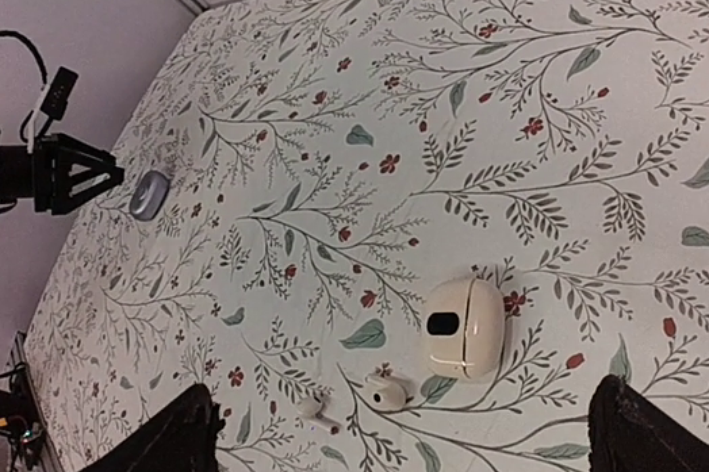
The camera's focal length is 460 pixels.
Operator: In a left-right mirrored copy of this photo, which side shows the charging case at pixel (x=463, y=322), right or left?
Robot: Left
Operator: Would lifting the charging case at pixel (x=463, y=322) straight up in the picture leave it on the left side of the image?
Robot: No
